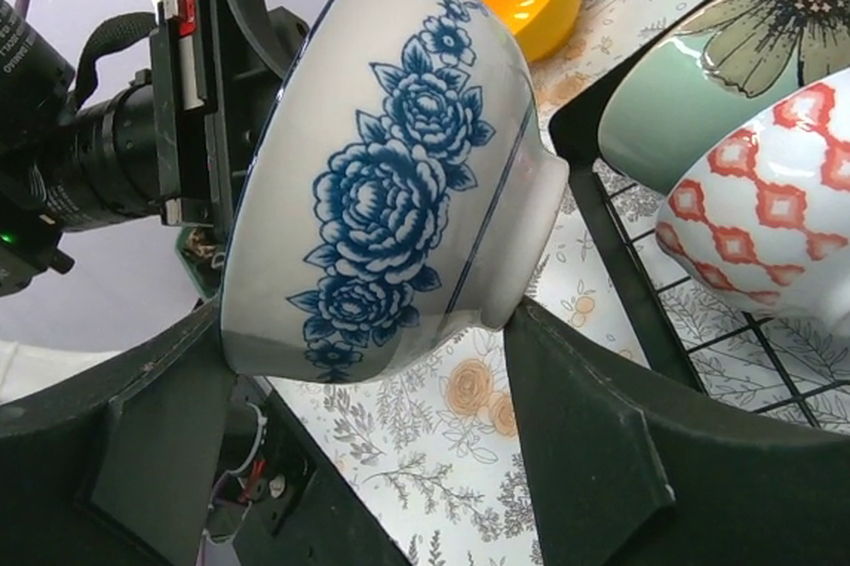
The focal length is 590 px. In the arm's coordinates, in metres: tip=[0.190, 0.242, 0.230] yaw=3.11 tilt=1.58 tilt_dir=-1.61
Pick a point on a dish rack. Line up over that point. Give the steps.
Dish rack: at (696, 340)
Where the gripper would land: (728, 490)
Offset right in the picture: about 0.012 m (as if seen from straight overhead; perspective puts the point's pixel left of the landing spot)
Offset up in the picture: about 0.071 m
Picture right, in the arm's axes = (cos(yaw), sin(yaw)) = (cos(3.11), sin(3.11)) = (-1.000, 0.032)
Picture up, in the arm's axes = (-sin(yaw), cos(yaw)) = (-0.032, -1.000)
Move = offset right * picture right + offset up * picture up = 0.012 * (-1.000, 0.032) + 0.071 * (-0.032, -1.000) = (-0.014, -0.071) m
Goal = tip + move = (0.190, 0.242) + (-0.014, -0.071) = (0.176, 0.171) m
Distance to move = sqrt((-0.014)^2 + (-0.071)^2) = 0.072 m
Lined up already (within 0.02 m)? 0.072 >= 0.02, so no
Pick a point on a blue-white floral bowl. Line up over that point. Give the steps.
Blue-white floral bowl: at (402, 194)
Where the gripper would land: (728, 490)
Offset right in the picture: about 0.040 m (as if seen from straight overhead; perspective puts the point's pixel left of the landing spot)
Offset up in the picture: about -0.008 m (as if seen from straight overhead; perspective puts the point's pixel above the landing spot)
Picture right, in the arm's axes = (cos(yaw), sin(yaw)) = (cos(3.11), sin(3.11)) = (-1.000, 0.032)
Picture up, in the arm's axes = (-sin(yaw), cos(yaw)) = (-0.032, -1.000)
Move = offset right * picture right + offset up * picture up = 0.040 * (-1.000, 0.032) + (-0.008) * (-0.032, -1.000) = (-0.040, 0.009) m
Goal = tip + move = (0.190, 0.242) + (-0.040, 0.009) = (0.150, 0.251) m
Distance to move = sqrt((-0.040)^2 + 0.009^2) = 0.041 m
Lined up already (within 0.02 m)? 0.041 >= 0.02, so no
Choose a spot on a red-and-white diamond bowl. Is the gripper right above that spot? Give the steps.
Red-and-white diamond bowl: at (755, 221)
Where the gripper would land: (728, 490)
Offset right in the picture: about 0.074 m
Offset up in the picture: about 0.045 m
Picture right, in the arm's axes = (cos(yaw), sin(yaw)) = (cos(3.11), sin(3.11)) = (-1.000, 0.032)
Picture up, in the arm's axes = (-sin(yaw), cos(yaw)) = (-0.032, -1.000)
Move = offset right * picture right + offset up * picture up = 0.074 * (-1.000, 0.032) + 0.045 * (-0.032, -1.000) = (-0.075, -0.043) m
Goal = tip + move = (0.190, 0.242) + (-0.075, -0.043) = (0.115, 0.199) m
Distance to move = sqrt((-0.075)^2 + (-0.043)^2) = 0.086 m
Lined up (within 0.02 m)? 0.086 >= 0.02, so no
